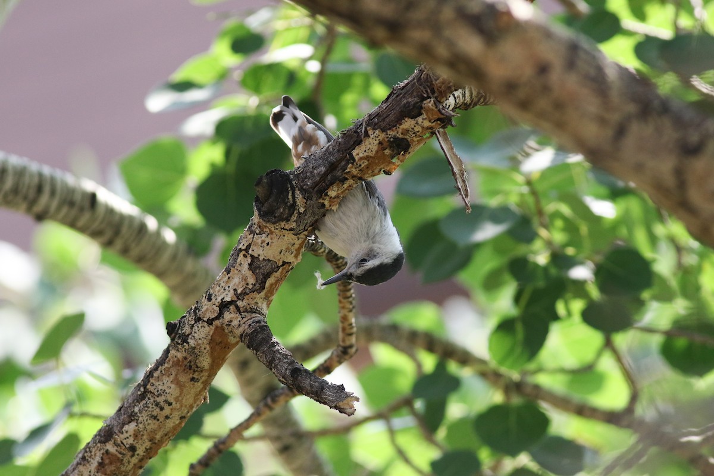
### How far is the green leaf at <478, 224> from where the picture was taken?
The green leaf at <478, 224> appears at a camera distance of 560 mm.

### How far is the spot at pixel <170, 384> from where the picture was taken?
The spot at pixel <170, 384> appears at a camera distance of 454 mm.

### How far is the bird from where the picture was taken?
The bird appears at a camera distance of 580 mm.

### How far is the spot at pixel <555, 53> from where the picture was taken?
The spot at pixel <555, 53> appears at a camera distance of 339 mm.

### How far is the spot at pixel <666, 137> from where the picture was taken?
The spot at pixel <666, 137> appears at a camera distance of 336 mm.

